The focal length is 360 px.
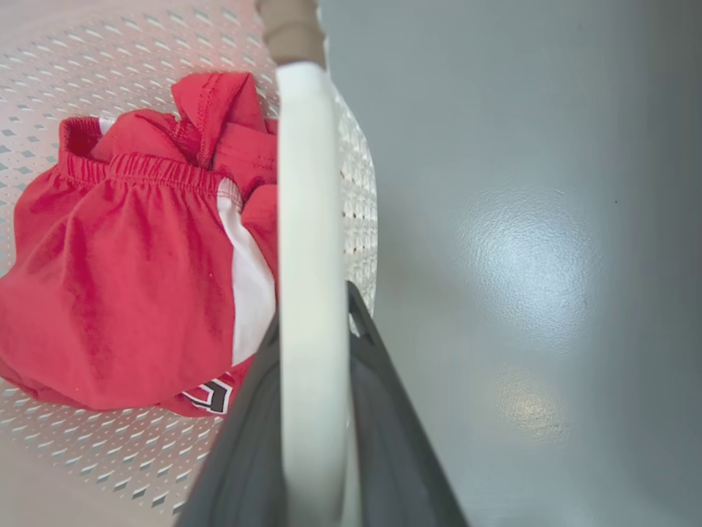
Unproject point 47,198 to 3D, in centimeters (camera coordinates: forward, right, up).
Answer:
(19.1, -17.8, 3.8)

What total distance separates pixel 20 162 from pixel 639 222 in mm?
349

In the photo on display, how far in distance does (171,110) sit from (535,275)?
0.213m

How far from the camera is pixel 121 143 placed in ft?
0.572

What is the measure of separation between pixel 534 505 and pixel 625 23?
239 millimetres

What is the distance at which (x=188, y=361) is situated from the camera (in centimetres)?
15.9

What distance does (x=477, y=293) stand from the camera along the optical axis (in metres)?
0.194

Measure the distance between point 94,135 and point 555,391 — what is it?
0.296 m

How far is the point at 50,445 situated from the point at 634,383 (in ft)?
0.970

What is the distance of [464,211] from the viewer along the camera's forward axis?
0.635 feet

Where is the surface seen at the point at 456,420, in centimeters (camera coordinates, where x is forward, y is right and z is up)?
(20.2, 5.7, -8.5)

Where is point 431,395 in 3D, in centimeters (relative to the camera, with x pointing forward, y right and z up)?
(20.4, 4.5, -7.3)

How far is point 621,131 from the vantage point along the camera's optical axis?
0.578 ft

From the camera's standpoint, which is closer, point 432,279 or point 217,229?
point 217,229

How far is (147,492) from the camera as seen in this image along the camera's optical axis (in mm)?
164

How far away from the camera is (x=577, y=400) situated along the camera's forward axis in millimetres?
185

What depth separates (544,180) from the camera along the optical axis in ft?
0.608

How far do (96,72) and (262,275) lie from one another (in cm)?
13.8

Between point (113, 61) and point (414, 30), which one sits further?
point (414, 30)

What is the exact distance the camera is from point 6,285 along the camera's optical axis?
0.160 meters
